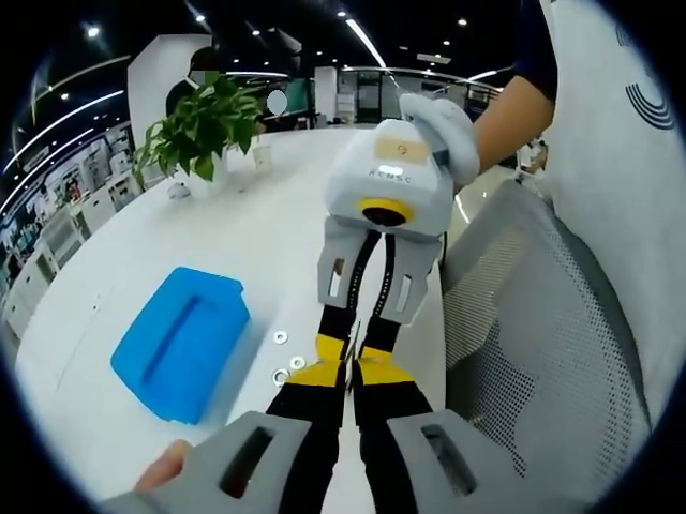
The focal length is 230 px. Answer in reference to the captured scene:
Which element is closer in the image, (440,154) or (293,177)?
(440,154)

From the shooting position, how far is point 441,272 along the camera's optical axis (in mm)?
331

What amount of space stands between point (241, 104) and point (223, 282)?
0.521 metres

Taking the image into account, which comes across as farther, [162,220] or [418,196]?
[162,220]

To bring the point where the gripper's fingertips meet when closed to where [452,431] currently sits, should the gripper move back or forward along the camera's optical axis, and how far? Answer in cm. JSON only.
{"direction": "back", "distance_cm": 7.0}

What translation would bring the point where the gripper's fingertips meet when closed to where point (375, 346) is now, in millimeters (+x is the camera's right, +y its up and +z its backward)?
(16, -2, -33)

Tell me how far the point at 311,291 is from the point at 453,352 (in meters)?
0.200

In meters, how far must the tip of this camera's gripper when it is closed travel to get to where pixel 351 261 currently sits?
0.072

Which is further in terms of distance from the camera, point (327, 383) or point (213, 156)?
point (213, 156)

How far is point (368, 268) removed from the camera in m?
0.322

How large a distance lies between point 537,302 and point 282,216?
1.450ft

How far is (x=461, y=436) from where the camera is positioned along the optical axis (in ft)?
0.141

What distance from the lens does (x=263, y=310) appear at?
0.263 m

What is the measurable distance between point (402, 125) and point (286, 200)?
43.7cm

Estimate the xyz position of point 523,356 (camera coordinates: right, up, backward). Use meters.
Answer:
(0.168, -0.093, -0.153)

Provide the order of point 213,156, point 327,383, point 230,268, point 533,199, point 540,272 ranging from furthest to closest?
point 213,156, point 230,268, point 533,199, point 540,272, point 327,383

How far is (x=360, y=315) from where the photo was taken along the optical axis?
0.259 metres

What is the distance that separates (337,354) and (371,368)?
58 mm

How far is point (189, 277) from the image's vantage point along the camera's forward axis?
24.6 centimetres

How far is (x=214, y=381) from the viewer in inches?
7.06

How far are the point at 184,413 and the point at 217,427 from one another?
36mm

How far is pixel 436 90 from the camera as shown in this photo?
448.1cm

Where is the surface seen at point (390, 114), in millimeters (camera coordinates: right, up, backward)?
(1201, 4058, -5332)

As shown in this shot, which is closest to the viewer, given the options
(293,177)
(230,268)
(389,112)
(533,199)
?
(533,199)

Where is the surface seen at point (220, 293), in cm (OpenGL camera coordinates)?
(-15.5, -4.2, -24.2)

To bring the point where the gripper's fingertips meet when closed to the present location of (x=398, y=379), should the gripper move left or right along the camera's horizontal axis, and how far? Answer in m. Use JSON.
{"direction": "right", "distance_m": 0.018}

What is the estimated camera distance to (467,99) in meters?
3.996
